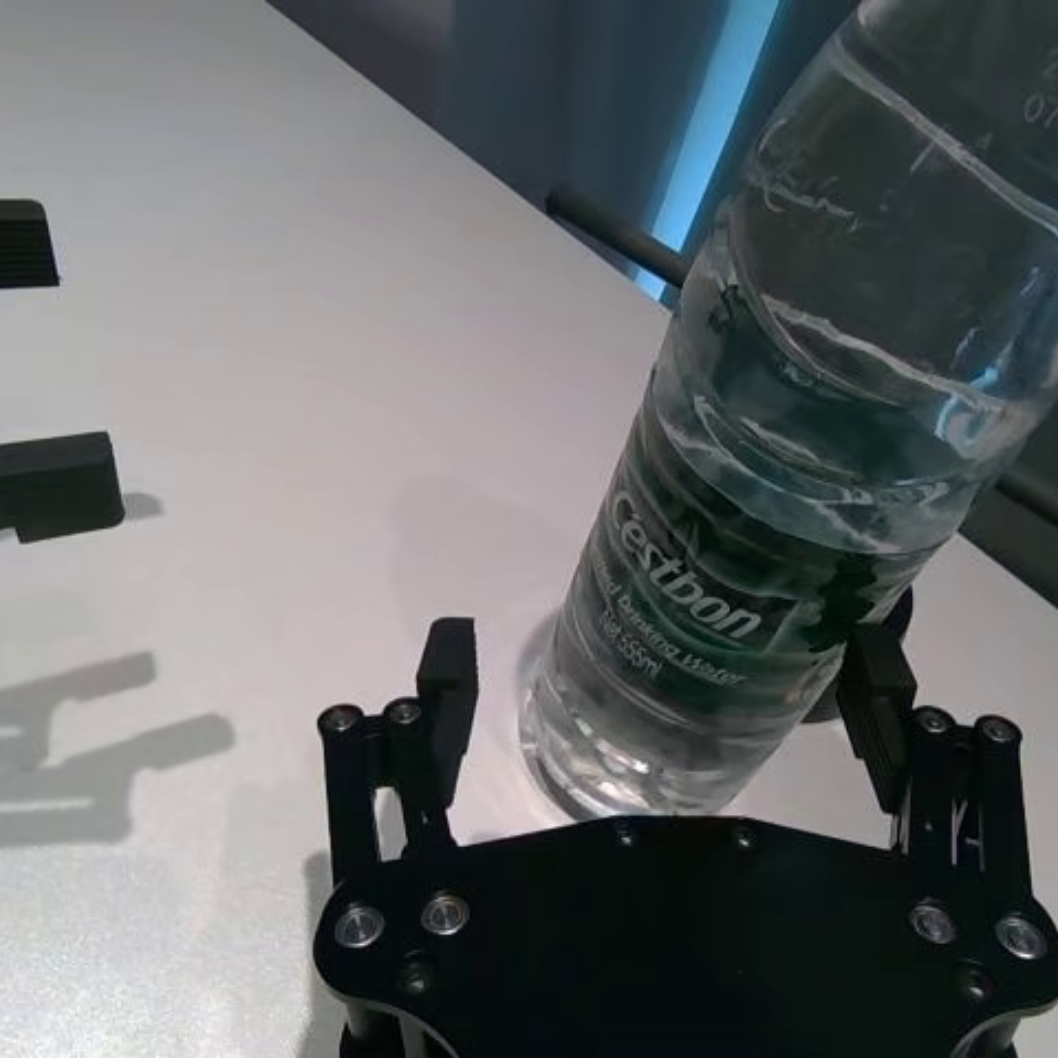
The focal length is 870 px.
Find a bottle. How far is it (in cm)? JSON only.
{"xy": [913, 263], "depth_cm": 11.1}
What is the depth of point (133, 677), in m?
0.217
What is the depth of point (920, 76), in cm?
10.4
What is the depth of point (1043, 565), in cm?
66.8
